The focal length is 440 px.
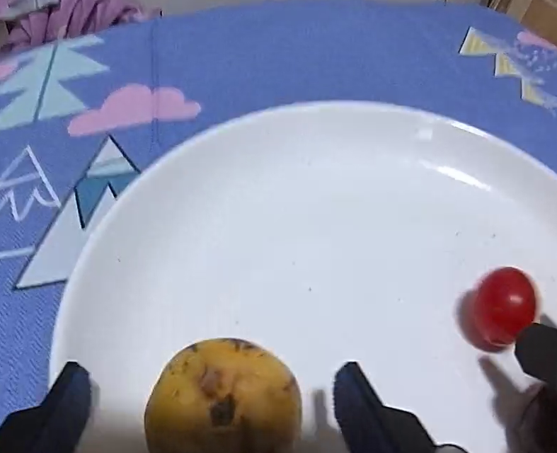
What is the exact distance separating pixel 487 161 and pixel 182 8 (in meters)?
1.111

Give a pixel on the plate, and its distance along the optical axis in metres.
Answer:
(289, 163), 0.210 metres

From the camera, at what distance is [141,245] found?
0.525ft

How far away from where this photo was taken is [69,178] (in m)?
0.224

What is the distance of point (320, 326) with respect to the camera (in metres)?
0.166

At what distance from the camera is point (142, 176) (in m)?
0.172

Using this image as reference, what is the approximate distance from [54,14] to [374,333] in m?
0.851

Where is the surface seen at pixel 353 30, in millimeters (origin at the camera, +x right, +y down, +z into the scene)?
(75, -182, 374)

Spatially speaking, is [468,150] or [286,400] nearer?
[286,400]

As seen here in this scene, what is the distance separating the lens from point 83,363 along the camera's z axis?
12.0cm

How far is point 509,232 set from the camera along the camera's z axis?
0.207 m

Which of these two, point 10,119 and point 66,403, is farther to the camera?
point 10,119

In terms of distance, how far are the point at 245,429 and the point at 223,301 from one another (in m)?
0.072

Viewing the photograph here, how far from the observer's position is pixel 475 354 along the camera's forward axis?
16.2cm

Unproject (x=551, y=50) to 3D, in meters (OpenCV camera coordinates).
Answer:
(0.335, -0.213, 0.417)

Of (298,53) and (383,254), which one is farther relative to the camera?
(298,53)

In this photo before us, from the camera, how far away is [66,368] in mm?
100

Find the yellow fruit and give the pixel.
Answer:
(223, 418)

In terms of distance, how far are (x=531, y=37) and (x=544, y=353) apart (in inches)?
18.48
